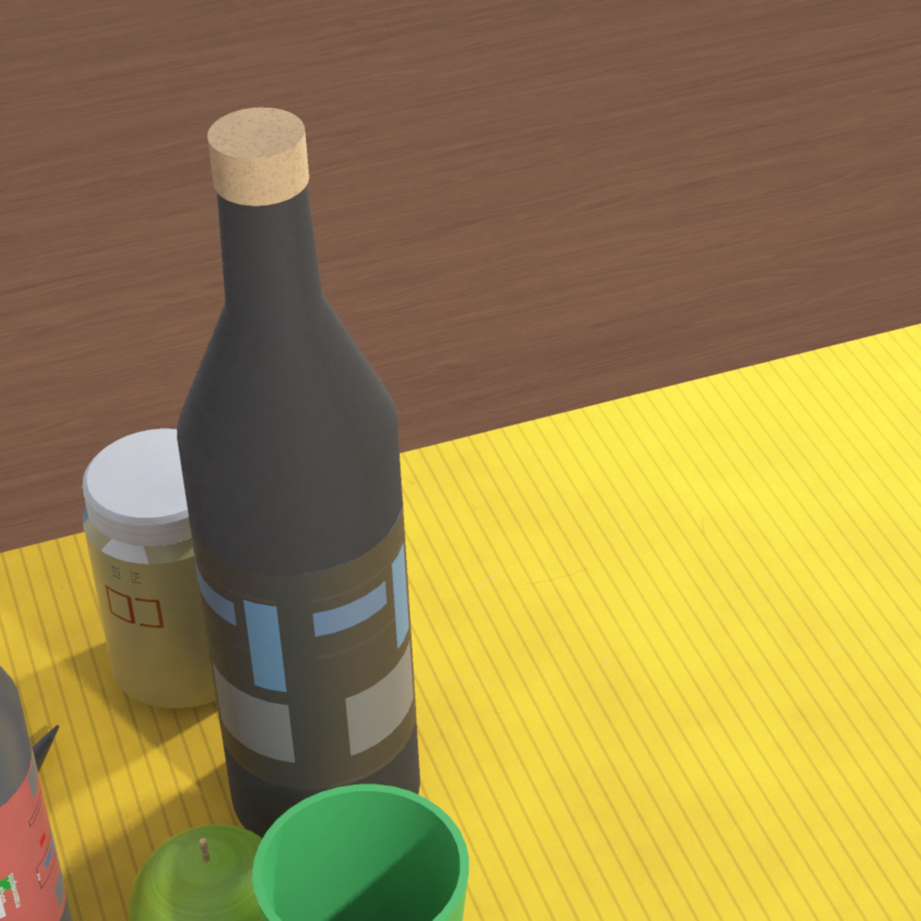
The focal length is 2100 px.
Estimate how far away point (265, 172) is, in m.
0.640
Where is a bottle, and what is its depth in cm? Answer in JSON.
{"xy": [294, 504], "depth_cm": 69.6}
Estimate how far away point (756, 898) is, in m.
0.792
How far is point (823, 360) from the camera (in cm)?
104.4
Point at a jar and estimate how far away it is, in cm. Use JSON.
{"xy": [146, 571], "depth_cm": 81.8}
